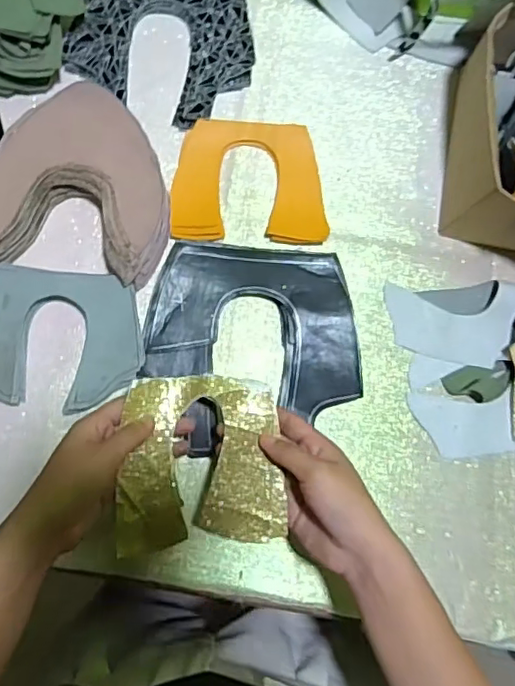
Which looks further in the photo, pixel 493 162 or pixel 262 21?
pixel 262 21

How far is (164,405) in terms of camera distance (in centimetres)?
45.7

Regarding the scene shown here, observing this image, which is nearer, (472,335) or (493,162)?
(493,162)

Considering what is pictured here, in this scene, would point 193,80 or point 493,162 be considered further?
point 193,80

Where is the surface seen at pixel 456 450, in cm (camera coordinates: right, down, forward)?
(17.1, 8.8, 53.3)

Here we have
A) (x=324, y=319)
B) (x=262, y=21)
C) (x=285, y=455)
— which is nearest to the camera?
(x=285, y=455)

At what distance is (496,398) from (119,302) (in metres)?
0.34

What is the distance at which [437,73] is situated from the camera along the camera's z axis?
0.59 m

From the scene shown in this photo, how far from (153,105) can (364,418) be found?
0.37 m

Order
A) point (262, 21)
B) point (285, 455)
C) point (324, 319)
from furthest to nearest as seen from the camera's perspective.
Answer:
point (262, 21), point (324, 319), point (285, 455)

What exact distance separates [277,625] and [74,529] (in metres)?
0.26

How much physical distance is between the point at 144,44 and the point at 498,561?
584 millimetres

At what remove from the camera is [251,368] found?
52.9 centimetres

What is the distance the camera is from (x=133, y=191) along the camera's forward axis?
0.50m

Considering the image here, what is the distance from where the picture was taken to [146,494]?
457 mm

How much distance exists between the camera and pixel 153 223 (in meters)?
0.50

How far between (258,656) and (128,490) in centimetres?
18.9

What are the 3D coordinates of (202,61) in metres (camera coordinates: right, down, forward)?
(-0.058, -0.295, 0.551)

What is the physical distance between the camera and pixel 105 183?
497 millimetres

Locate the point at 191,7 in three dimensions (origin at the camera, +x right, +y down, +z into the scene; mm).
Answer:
(-70, -358, 552)

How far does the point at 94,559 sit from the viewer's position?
484 millimetres

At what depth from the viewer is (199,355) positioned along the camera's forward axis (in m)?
0.51

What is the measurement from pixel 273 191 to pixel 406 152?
0.15 metres
